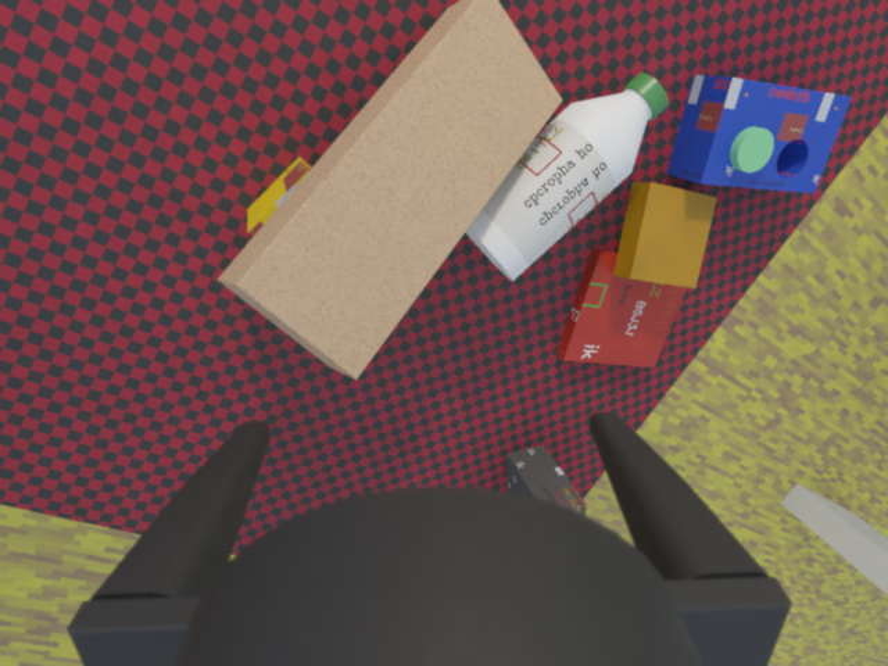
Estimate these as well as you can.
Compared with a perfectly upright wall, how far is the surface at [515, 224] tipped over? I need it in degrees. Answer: 68
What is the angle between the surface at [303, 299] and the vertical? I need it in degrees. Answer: 68
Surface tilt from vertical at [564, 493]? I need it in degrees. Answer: 0
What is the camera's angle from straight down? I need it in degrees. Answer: 31
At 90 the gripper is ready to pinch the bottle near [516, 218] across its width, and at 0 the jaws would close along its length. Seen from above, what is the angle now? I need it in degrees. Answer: 39
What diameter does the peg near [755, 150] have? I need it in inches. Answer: 1.2
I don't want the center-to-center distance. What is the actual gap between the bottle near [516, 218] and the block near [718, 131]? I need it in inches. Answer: 1.8
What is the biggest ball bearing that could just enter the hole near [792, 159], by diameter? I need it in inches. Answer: 1.2
